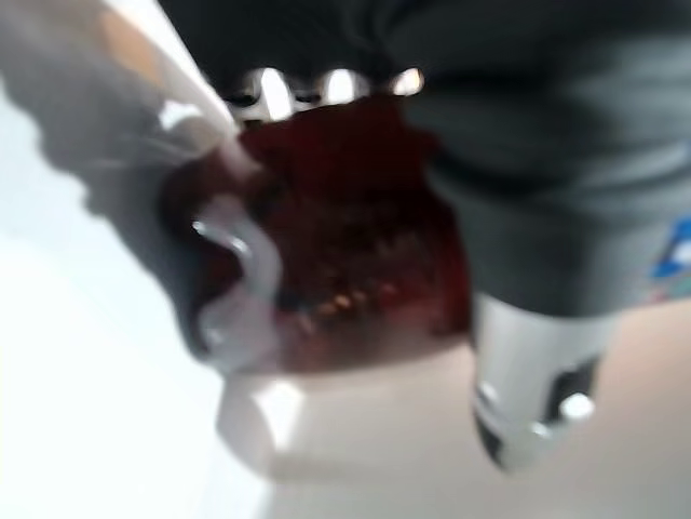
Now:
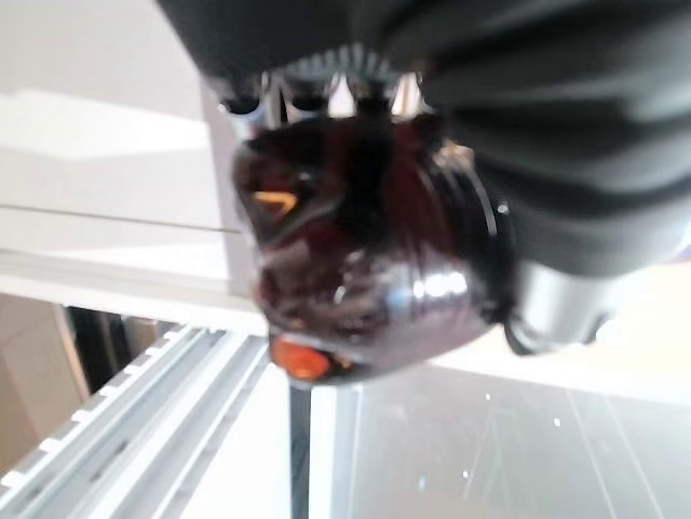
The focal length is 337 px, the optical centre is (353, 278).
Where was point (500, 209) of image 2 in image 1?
moved
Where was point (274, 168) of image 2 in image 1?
moved
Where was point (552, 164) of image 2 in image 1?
on the gripper
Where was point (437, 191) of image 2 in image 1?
moved
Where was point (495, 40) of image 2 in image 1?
on the gripper
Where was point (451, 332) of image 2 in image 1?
moved
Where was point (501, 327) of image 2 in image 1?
on the gripper
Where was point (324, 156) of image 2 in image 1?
moved
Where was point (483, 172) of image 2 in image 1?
on the gripper
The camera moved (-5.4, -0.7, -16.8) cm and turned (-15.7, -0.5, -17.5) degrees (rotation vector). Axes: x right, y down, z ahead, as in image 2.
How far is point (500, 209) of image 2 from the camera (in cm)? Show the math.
In image 1: it moved, so can't triangulate
Depth: about 8.6 cm
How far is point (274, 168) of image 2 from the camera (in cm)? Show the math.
In image 1: it moved, so can't triangulate
Depth: about 8.6 cm
